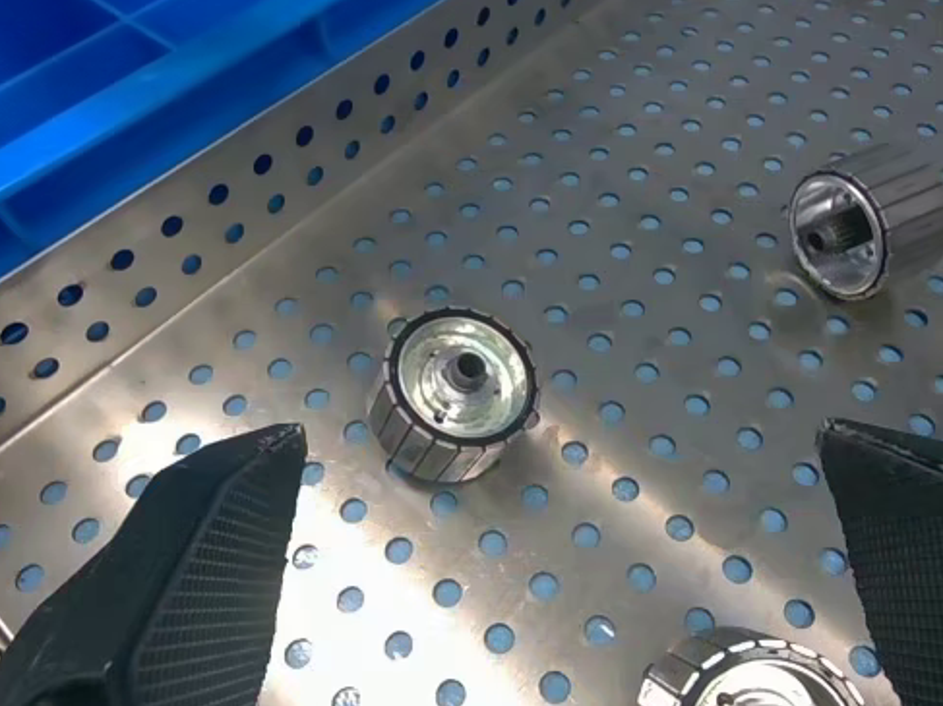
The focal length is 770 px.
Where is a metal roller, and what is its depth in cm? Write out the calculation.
Pixel: (454, 399)
Edges: (429, 480), (486, 315)
Apparent size = √((486 − 429)² + (480 − 315)²) = 175 px
True size ≈ 4.5 cm
Distance from the camera = focal length × true size ÷ apparent size = 770 × 4.5 ÷ 175 = 19.8 cm
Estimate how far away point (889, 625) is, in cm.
8.6
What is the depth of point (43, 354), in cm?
20.7
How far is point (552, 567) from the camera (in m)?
0.19
